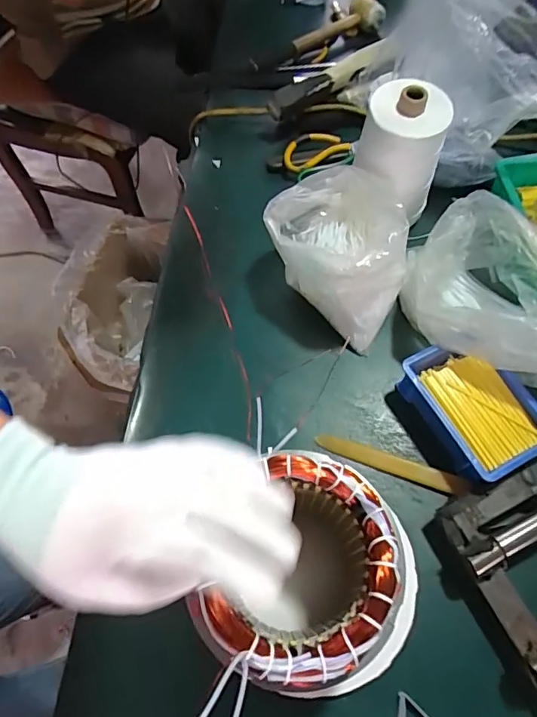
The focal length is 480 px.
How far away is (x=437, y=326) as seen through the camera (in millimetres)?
516

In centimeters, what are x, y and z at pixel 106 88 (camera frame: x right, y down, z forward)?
(-35.3, -58.8, 105.3)

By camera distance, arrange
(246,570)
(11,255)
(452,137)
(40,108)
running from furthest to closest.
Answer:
(11,255)
(40,108)
(452,137)
(246,570)

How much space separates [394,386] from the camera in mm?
559

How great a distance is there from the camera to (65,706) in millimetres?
495

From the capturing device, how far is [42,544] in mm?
256

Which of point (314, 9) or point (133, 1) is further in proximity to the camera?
point (133, 1)

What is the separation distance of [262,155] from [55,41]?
62.5 cm

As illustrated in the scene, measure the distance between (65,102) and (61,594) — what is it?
47.27 inches

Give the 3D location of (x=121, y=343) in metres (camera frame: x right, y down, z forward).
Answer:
(-0.354, -0.035, 1.157)

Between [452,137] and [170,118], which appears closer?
[452,137]

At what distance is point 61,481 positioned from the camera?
0.906 ft

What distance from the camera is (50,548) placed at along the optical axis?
0.255m

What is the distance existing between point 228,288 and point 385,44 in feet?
1.395

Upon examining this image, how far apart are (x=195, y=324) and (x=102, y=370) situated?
39.9cm

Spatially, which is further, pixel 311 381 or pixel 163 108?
pixel 163 108

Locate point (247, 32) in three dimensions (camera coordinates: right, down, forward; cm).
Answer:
(-4.1, -64.8, 96.0)

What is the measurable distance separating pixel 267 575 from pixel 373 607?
92mm

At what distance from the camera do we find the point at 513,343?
476mm

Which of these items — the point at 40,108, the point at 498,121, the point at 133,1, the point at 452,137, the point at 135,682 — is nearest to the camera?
the point at 135,682

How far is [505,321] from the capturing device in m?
0.473

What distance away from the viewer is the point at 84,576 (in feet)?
0.841

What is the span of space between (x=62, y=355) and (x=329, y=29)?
1.107 metres
